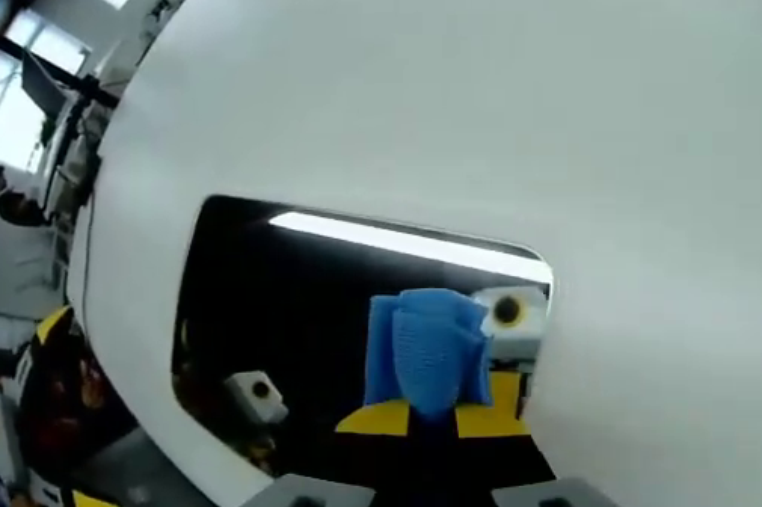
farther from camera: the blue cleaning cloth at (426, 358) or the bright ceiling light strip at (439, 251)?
I think the bright ceiling light strip.
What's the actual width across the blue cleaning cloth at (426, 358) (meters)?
About 0.043 meters, judging by the image.
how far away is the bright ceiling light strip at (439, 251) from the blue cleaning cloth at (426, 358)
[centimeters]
Just about 5.2 centimeters.
